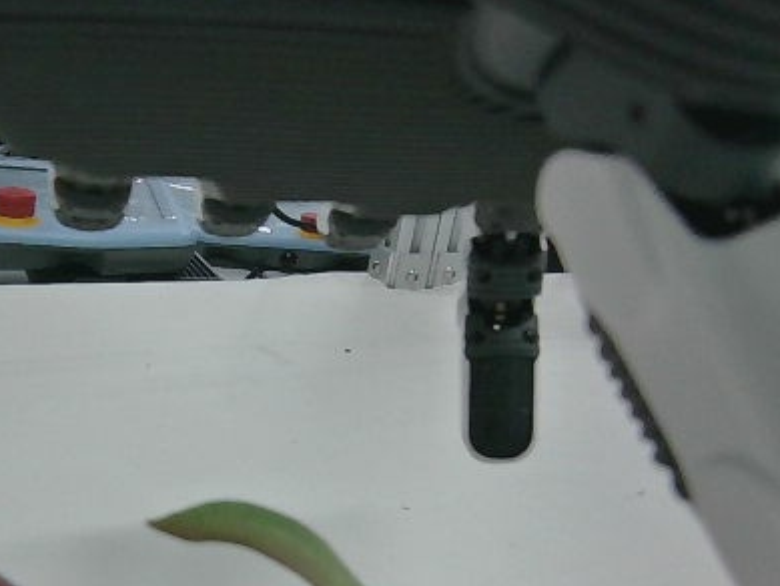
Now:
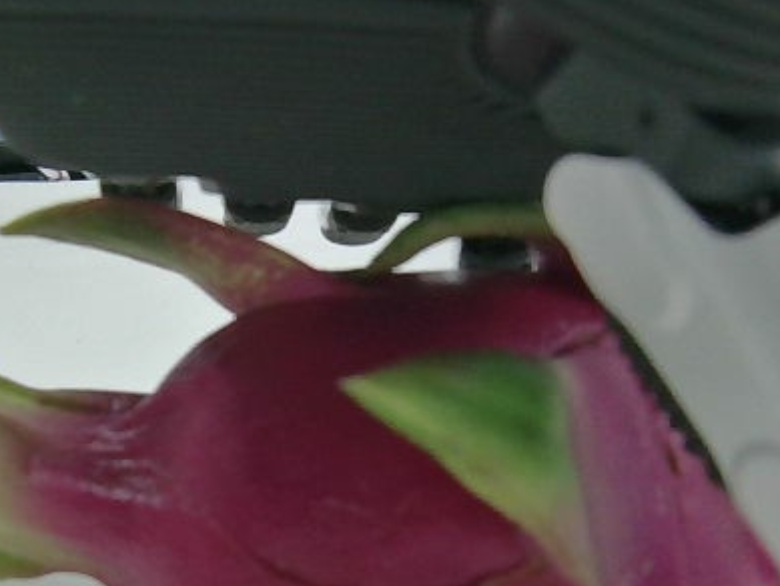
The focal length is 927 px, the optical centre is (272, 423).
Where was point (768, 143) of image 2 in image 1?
on the gripper
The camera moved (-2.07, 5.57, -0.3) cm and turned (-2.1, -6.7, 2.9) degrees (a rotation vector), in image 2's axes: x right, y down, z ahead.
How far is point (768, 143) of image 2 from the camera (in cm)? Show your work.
Match in image 1: it moves with the camera, so can't triangulate
Depth by eye: about 6.9 cm
